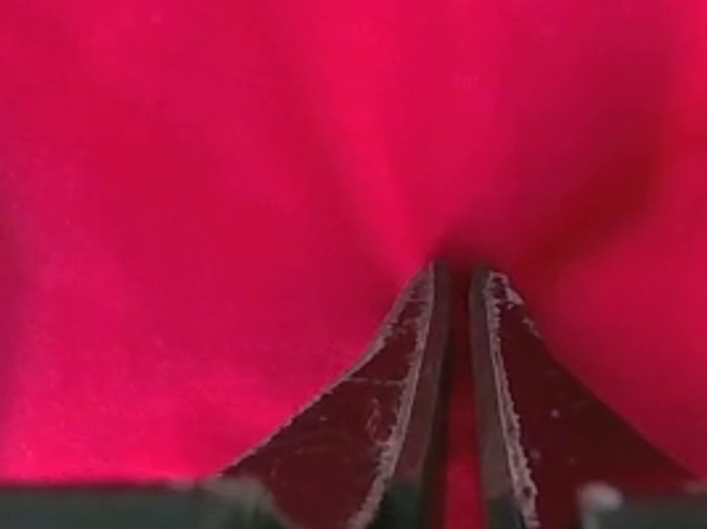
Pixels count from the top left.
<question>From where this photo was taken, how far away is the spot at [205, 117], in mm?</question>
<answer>147</answer>
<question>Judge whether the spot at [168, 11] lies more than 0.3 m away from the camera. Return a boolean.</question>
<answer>False</answer>
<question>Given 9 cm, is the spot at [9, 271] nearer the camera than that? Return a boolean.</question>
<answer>False</answer>
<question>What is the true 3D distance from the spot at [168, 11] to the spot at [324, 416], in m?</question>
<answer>0.073</answer>
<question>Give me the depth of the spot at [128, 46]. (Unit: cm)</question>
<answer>14.8</answer>
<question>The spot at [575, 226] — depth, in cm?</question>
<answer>13.9</answer>
